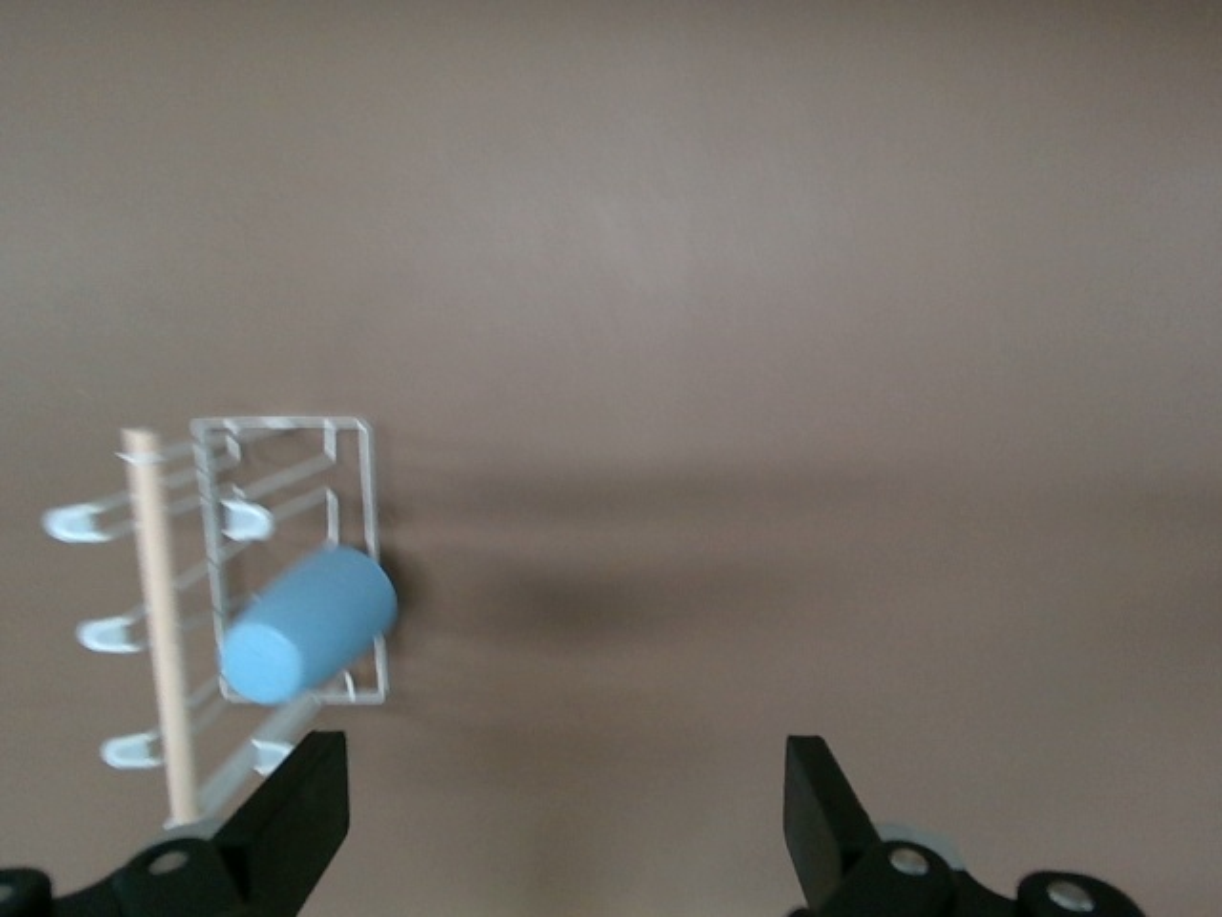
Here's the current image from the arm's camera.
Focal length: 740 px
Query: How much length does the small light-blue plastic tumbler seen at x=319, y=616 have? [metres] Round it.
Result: Approximately 0.12 m.
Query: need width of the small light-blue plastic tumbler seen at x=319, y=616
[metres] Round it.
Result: Something like 0.07 m.
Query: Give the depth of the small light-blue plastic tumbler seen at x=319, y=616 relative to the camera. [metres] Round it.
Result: The depth is 0.46 m.
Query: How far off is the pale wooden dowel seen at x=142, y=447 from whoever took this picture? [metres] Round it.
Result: 0.39 m, roughly.
